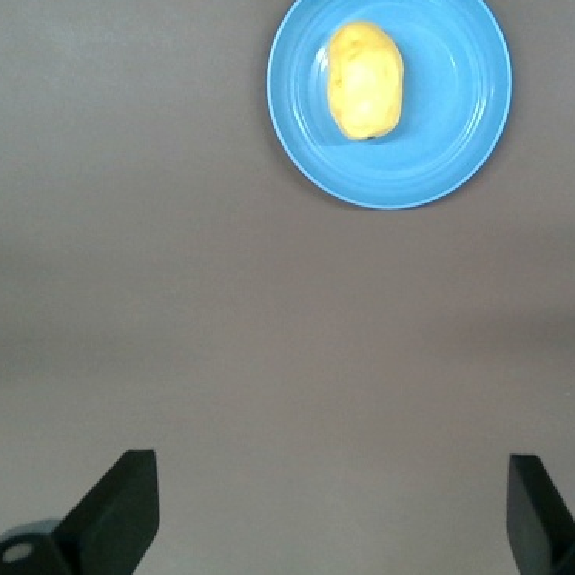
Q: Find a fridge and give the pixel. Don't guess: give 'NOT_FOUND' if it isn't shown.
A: NOT_FOUND
Q: Do you have the plate in sight? Write 1 for yes and 0 for no.
A: 1
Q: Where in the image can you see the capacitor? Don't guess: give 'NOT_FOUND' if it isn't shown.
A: NOT_FOUND
